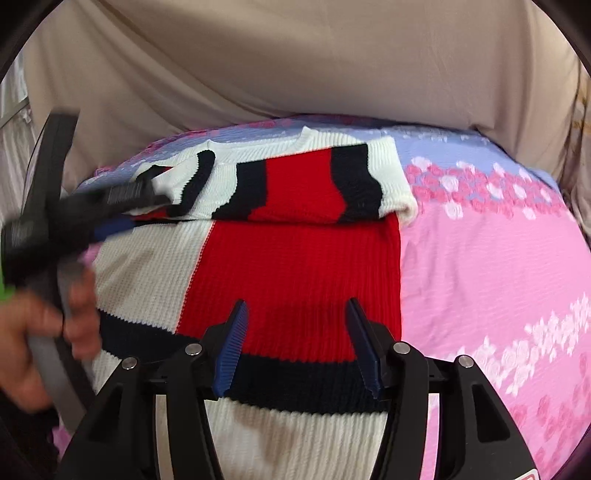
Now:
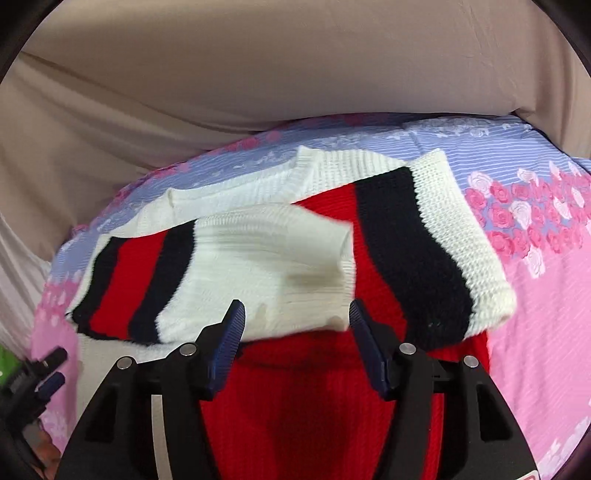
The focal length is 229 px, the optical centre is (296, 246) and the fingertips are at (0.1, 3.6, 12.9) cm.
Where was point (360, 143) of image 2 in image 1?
[345, 132]
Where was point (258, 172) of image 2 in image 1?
[274, 139]
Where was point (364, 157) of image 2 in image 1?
[342, 137]
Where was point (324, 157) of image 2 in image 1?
[318, 134]
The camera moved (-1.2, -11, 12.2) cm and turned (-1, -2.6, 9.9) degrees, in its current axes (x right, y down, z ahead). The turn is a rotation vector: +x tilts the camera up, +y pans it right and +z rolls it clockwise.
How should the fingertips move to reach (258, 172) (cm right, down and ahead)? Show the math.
Match in image 1: (274, 139)
Lens distortion: too large to triangulate
Estimated depth ≈ 27.6 cm
Right of the camera ≈ -4.8 cm
Down from the camera ≈ -9.4 cm
Offset = (right, down, depth) - fingertips = (-4.8, -9.4, 27.6) - (0.1, 3.6, 12.9) = (-4.9, -13.0, 14.7) cm
Between the fingers? no
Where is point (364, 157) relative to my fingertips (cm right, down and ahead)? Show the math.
Match in image 1: (342, 137)
Lens distortion: too large to triangulate
Estimated depth ≈ 22.7 cm
Right of the camera ≈ 7.4 cm
Down from the camera ≈ -9.7 cm
Offset = (right, down, depth) - fingertips = (7.4, -9.7, 22.7) - (0.1, 3.6, 12.9) = (7.3, -13.3, 9.8) cm
Between the fingers? no
